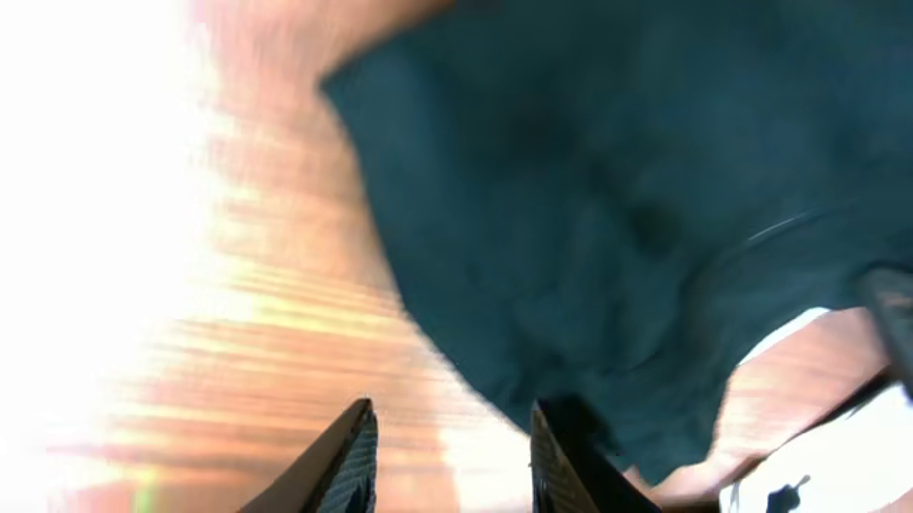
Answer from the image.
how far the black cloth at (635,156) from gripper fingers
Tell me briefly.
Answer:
About 14.3 cm from the black cloth at (635,156).
